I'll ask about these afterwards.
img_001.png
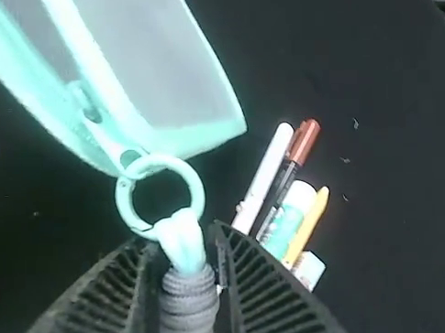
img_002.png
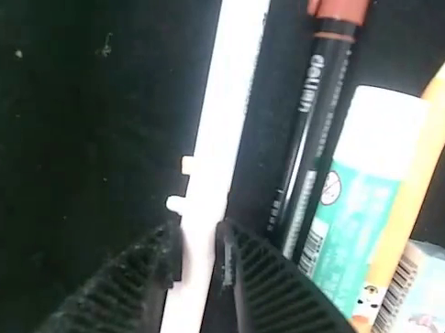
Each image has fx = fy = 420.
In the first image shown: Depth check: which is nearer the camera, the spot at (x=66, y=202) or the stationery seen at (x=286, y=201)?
The spot at (x=66, y=202) sits closer.
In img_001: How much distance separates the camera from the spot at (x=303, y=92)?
Close to 0.34 m.
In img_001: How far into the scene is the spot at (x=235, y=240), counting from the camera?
Depth: 0.12 m.
